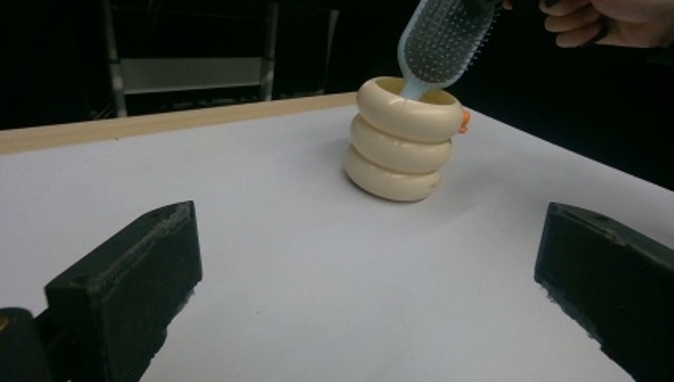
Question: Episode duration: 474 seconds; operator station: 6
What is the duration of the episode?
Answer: The duration of the episode is 474 seconds.

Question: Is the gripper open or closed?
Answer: Open

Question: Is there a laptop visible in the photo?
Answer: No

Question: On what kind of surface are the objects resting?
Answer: A white tabletop

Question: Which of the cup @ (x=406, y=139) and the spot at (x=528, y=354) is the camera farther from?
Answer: I think the cup @ (x=406, y=139).

